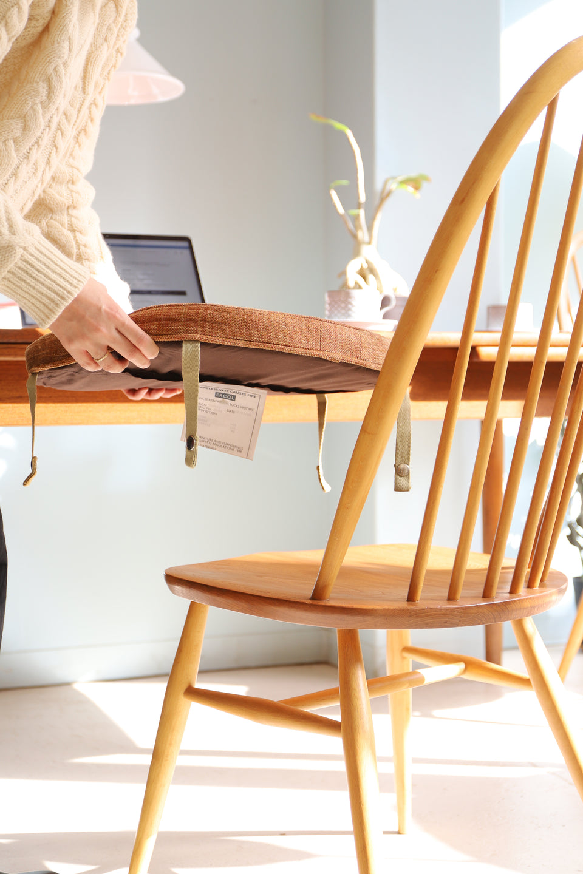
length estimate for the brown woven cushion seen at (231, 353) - 0.4 m
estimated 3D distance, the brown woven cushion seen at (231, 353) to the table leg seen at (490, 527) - 1.3 m
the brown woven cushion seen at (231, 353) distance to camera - 1.3 m
